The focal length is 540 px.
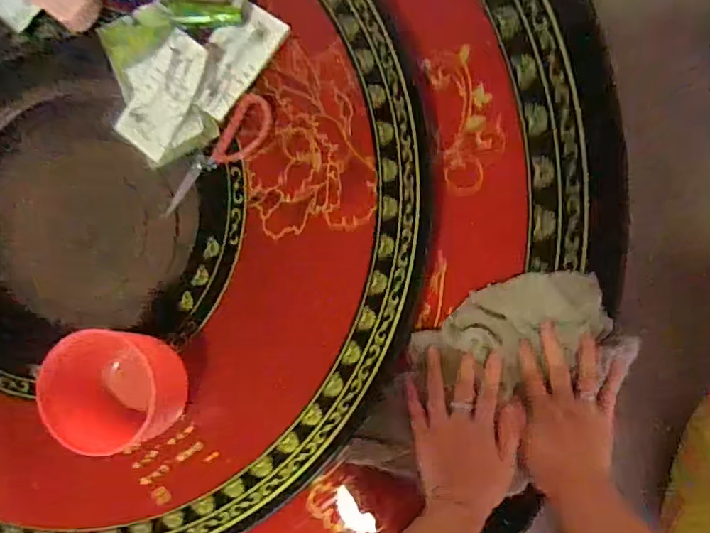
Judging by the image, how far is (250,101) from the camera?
1.855 feet

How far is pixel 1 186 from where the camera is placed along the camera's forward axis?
693mm

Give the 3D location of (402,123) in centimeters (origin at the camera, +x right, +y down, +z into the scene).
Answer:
(4.9, -13.3, 54.4)

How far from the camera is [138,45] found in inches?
23.51

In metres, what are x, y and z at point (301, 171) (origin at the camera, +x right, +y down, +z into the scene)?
(-0.049, -0.088, 0.556)

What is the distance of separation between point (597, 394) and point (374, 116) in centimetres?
34.2

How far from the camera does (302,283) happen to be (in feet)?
1.799

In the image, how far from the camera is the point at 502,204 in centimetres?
55.5

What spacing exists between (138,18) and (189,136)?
129 millimetres

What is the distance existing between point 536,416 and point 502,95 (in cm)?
32.4

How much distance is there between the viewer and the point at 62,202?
2.364ft

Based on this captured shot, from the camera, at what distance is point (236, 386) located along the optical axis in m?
0.545

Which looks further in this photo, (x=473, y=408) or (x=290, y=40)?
(x=290, y=40)

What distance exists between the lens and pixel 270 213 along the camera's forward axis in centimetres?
55.9

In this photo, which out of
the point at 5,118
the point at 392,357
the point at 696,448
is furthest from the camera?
the point at 696,448

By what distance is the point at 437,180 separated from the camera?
567 millimetres

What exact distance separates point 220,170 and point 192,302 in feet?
0.434

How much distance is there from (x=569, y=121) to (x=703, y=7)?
35.76 inches

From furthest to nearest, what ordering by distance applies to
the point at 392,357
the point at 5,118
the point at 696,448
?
the point at 696,448
the point at 5,118
the point at 392,357

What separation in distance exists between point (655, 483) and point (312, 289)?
0.914 m

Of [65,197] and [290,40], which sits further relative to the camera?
[65,197]

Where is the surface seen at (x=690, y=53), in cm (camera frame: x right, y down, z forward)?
(74.9, -46.5, 121.8)
